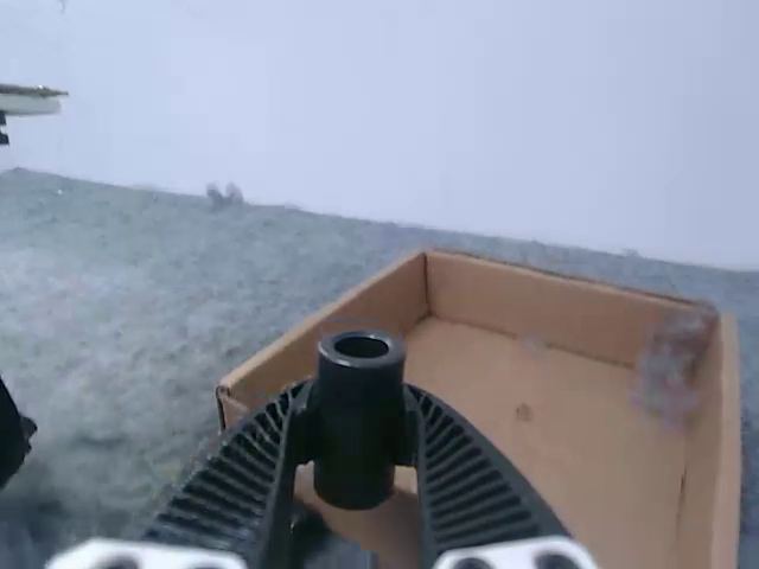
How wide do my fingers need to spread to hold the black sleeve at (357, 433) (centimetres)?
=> 2.1 centimetres
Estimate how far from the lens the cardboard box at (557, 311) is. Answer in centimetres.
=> 27.0 centimetres
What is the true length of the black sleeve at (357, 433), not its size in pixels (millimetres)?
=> 38 millimetres
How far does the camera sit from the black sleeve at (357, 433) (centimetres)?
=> 10.9 centimetres
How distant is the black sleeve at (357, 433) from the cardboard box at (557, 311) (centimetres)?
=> 18.6 centimetres
